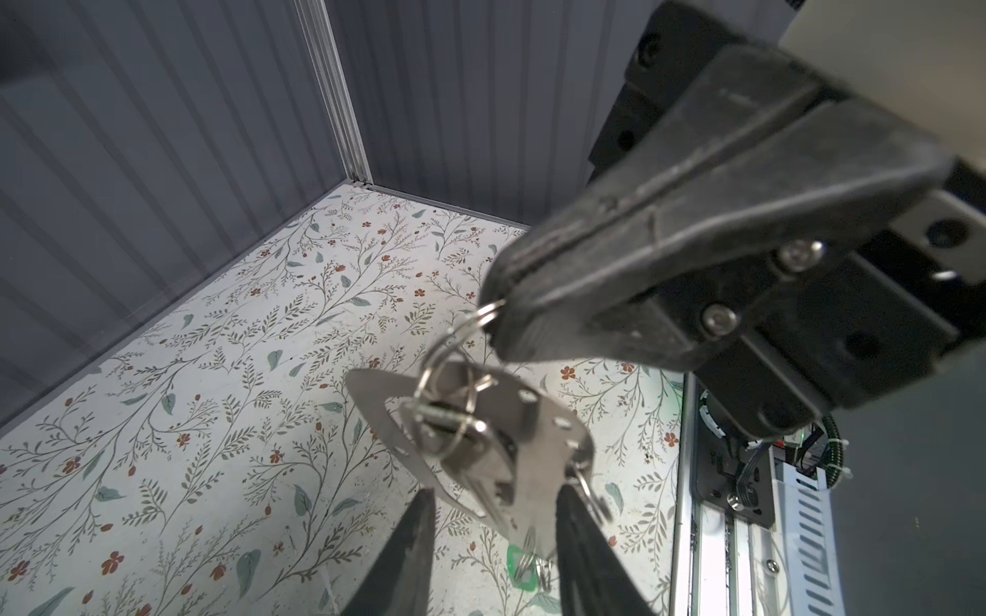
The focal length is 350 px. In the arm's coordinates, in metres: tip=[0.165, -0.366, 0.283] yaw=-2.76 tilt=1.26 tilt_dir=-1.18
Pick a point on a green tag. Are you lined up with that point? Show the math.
Green tag: at (529, 580)
Where the gripper would land, going straight down: below the image
Gap right in the image: about 0.027 m
Gap up in the image: about 0.027 m
Image right, in the arm's axes = (cos(yaw), sin(yaw)) = (cos(-2.76), sin(-2.76)) = (-0.928, -0.372)
Image up, in the arm's axes = (-sin(yaw), cos(yaw)) = (0.372, -0.928)
Move = gap right * image right + gap up * image up = 0.027 * (-0.928, -0.372) + 0.027 * (0.372, -0.928) = (-0.015, -0.035) m
Goal = tip + move = (0.165, -0.366) + (-0.015, -0.035) = (0.150, -0.401) m
Distance to move = sqrt((-0.015)^2 + (-0.035)^2) = 0.038 m
Lined up (within 0.02 m)? 0.038 >= 0.02, so no
